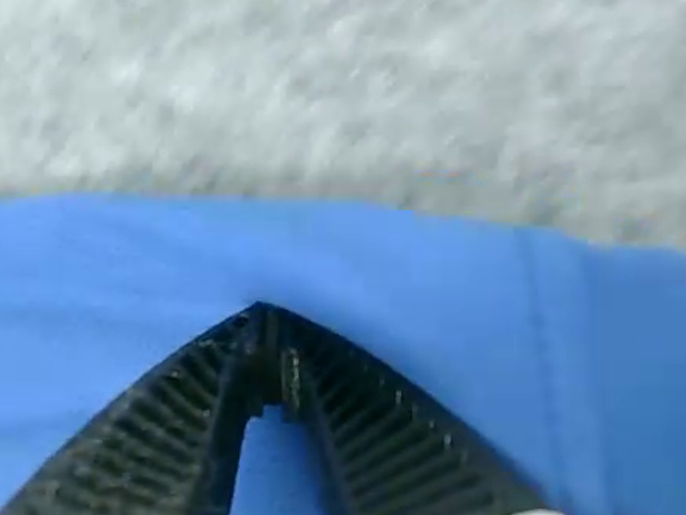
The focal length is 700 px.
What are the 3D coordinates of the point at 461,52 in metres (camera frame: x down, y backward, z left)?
(-0.037, -0.126, -0.021)

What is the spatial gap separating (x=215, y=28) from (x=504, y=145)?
0.187 ft

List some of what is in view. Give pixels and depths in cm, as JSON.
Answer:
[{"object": "blue shirt", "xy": [44, 299], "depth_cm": 12.7}]

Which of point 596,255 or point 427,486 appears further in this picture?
point 596,255

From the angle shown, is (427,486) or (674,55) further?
(674,55)

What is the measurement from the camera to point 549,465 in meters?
0.120

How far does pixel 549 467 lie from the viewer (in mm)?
120

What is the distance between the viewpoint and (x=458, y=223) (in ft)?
0.410

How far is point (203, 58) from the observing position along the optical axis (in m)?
0.129

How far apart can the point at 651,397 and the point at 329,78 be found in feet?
0.259

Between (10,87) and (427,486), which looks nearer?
(427,486)

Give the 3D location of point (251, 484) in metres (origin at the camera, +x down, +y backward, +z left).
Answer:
(0.040, -0.126, 0.016)

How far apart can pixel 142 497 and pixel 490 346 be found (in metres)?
0.061

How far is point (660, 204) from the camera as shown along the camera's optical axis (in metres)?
0.126

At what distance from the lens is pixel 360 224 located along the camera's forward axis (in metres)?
0.125

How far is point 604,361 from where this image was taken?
121mm

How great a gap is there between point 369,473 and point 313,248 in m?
0.043

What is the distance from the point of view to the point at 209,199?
12.9 cm
